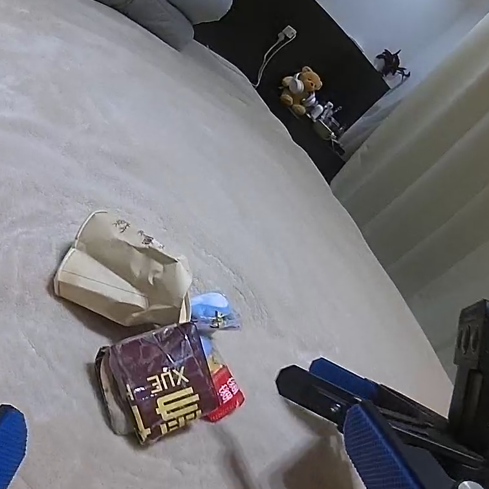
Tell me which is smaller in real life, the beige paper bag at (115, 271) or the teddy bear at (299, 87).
The beige paper bag
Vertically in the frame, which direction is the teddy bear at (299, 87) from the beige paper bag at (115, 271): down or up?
Up
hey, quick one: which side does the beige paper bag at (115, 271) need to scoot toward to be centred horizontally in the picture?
Right
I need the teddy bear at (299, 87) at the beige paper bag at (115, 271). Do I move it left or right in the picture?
Left
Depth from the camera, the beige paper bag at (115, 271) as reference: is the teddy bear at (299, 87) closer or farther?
Farther
